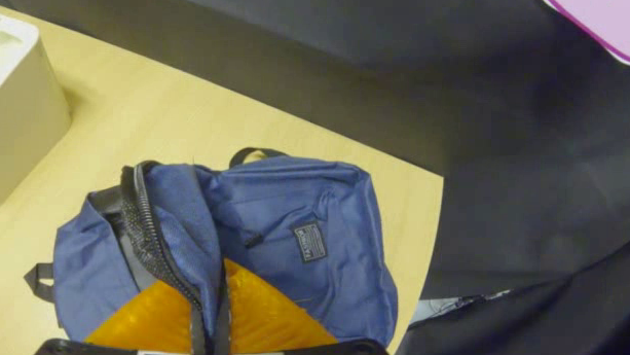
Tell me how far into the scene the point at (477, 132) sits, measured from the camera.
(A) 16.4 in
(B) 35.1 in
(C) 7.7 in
A

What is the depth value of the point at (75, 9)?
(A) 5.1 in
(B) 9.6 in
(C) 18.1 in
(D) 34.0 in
C

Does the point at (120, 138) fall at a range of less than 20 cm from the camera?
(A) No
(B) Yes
A

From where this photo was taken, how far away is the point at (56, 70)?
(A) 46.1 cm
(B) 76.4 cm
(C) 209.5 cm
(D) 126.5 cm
A

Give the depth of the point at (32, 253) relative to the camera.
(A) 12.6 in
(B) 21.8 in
A

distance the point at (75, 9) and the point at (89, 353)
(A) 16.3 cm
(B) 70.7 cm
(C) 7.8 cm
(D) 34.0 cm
B

